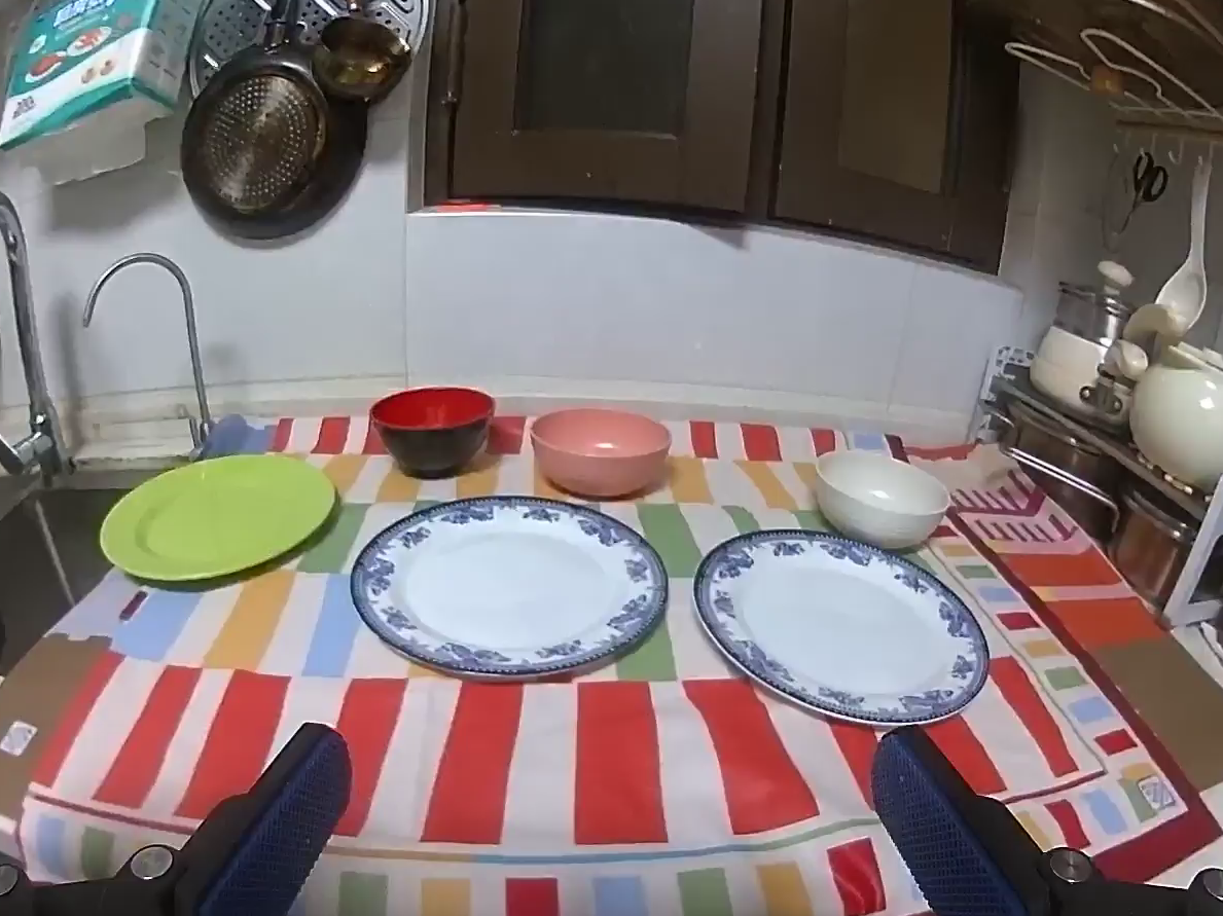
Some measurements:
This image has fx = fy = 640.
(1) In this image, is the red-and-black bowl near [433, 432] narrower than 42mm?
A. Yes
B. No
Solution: B. No
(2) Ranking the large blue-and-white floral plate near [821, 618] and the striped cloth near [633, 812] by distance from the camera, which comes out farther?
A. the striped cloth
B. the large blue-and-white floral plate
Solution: B. the large blue-and-white floral plate
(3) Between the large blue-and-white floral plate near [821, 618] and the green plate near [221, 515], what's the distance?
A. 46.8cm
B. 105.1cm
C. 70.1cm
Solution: A. 46.8cm
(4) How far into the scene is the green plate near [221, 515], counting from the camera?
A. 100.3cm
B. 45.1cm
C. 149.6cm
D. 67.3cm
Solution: B. 45.1cm
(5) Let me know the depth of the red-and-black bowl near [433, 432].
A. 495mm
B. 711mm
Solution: A. 495mm
